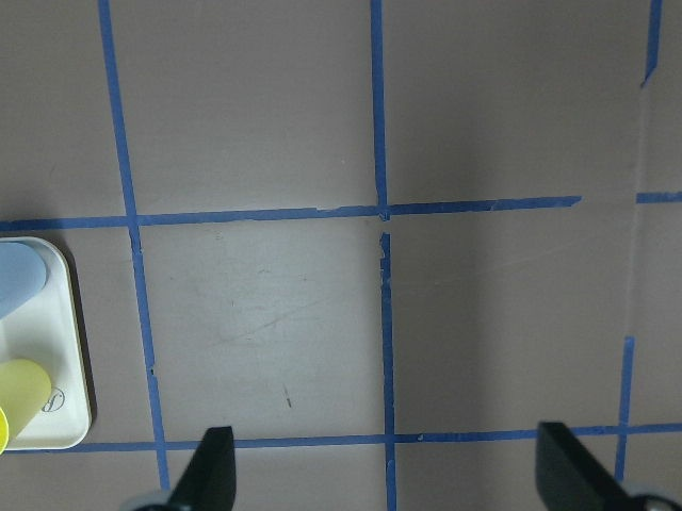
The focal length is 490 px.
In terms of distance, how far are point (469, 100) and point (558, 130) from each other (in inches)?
3.43

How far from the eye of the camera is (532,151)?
0.46 metres

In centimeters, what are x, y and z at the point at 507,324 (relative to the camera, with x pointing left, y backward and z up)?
(-16.2, -49.0, -6.6)

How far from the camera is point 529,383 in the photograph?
50.2 centimetres

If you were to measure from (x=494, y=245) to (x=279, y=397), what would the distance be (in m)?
0.27

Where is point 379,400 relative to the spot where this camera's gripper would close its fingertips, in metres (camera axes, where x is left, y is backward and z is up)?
(-0.025, -0.347, -0.090)

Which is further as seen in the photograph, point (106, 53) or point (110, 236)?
point (110, 236)

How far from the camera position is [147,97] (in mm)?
451

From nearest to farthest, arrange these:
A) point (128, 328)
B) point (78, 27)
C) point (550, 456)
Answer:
1. point (550, 456)
2. point (78, 27)
3. point (128, 328)

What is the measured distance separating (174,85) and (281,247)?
177mm

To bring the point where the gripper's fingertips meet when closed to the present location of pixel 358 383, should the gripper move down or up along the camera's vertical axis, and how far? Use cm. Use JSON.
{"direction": "down", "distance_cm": 7.2}

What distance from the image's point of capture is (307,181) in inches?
18.28

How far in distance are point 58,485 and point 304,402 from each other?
28.6 cm

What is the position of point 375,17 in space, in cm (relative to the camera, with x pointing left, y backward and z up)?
(-2.8, -43.5, 21.2)

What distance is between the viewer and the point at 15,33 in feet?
1.45

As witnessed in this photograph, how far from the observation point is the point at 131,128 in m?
0.46

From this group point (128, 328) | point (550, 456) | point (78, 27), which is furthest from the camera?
point (128, 328)

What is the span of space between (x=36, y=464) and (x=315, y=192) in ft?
1.38

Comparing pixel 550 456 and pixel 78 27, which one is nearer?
pixel 550 456

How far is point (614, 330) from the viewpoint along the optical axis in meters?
0.49

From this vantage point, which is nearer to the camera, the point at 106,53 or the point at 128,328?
the point at 106,53

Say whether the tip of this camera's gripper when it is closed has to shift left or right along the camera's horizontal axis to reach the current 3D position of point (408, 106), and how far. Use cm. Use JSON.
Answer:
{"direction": "right", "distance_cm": 4.6}

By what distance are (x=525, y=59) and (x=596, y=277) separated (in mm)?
217

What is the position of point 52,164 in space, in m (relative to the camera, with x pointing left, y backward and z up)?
(0.274, -0.464, 0.088)

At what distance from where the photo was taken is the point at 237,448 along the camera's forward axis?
0.52m

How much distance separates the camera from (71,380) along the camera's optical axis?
1.652ft

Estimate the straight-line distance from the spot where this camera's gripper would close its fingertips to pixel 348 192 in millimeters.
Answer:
328
